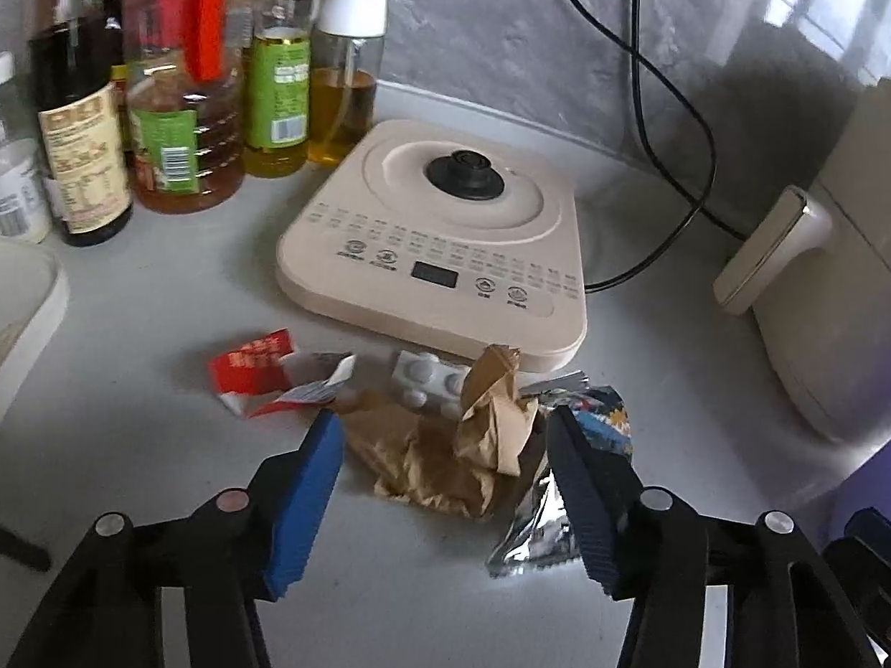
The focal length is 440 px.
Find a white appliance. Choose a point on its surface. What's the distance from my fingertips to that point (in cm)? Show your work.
Where the fingertips would meet: at (440, 420), depth ≈ 13.1 cm
White appliance: at (440, 238), depth ≈ 25.1 cm
Forward = object depth − fingertip depth = 25.1 − 13.1 = 12.0 cm
Right of the fingertips ≈ 0.0 cm
Down from the fingertips ≈ -7.3 cm
Total distance = √(forward² + right² + down²) = √(12.0² + 0.0² + (-7.3)²) = 14.0 cm
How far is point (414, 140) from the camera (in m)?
0.330
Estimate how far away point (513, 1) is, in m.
0.288
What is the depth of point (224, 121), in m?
0.239
